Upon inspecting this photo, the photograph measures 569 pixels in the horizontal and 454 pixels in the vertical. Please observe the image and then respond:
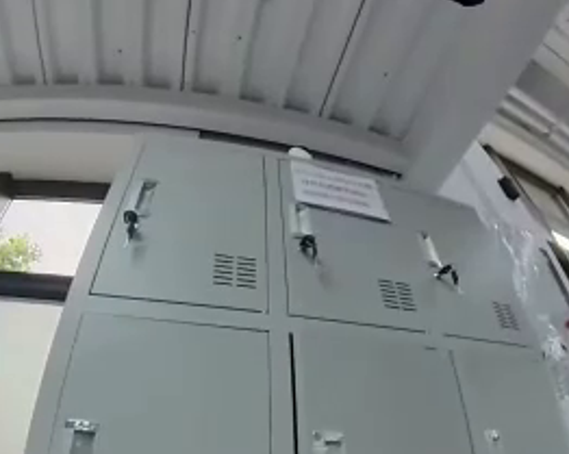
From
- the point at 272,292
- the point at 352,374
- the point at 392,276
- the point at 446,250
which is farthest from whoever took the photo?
the point at 446,250

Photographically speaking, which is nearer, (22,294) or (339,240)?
(339,240)

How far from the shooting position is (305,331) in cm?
45.8

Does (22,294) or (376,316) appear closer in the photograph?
(376,316)

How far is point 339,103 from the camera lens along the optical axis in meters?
1.824

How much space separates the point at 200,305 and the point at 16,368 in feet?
3.290

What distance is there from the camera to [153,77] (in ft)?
5.345

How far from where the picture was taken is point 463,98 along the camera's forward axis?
1.545m

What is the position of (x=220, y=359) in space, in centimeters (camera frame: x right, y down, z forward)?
(-8.2, 16.6, 38.9)

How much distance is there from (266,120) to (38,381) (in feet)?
4.942

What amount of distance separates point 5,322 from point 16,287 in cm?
14.9

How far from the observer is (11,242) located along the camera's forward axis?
1304mm

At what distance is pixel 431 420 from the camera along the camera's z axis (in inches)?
15.82

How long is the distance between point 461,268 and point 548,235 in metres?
3.095

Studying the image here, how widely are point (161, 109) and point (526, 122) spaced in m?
4.647

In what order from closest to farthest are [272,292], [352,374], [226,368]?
[226,368]
[352,374]
[272,292]

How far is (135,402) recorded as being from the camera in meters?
0.316

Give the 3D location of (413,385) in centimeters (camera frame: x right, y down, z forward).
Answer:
(20.2, 22.6, 43.9)

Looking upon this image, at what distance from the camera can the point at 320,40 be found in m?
1.592

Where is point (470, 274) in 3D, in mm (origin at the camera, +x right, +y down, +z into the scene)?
(411, 84, 687)

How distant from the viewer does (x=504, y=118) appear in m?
3.989

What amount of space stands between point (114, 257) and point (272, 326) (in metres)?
0.264

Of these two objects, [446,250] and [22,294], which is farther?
[22,294]
